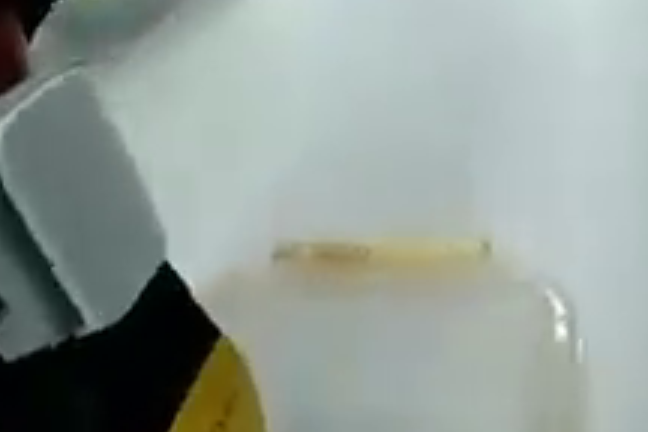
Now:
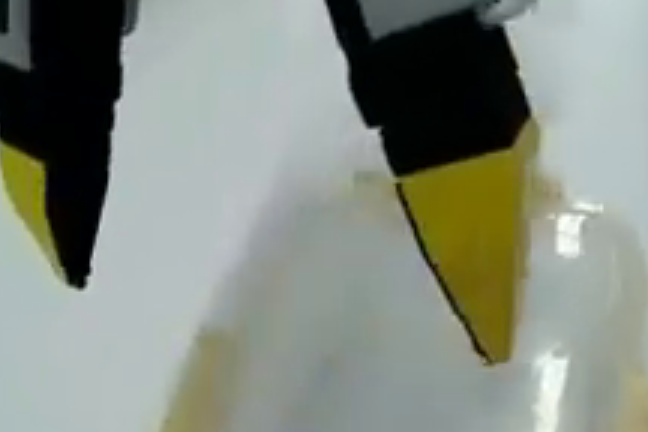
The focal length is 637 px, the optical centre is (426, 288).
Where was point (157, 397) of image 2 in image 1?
out of view
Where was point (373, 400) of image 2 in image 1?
out of view
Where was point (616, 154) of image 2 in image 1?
[572, 198]
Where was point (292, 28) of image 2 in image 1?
[249, 96]
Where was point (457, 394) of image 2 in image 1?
out of view
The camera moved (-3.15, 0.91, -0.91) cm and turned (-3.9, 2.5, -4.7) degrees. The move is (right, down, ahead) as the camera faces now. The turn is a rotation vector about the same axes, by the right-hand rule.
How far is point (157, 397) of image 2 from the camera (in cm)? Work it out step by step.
Match in image 1: out of view, so can't triangulate
Estimated depth ≈ 23.4 cm
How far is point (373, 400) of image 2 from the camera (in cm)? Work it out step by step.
Match in image 1: out of view, so can't triangulate
Estimated depth ≈ 22.4 cm
